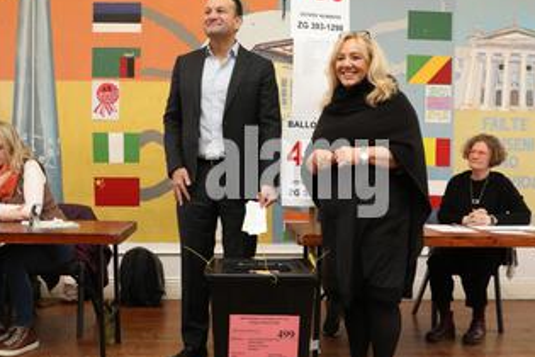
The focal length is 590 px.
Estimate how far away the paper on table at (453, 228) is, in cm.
294.1
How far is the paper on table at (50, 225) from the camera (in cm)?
274.0
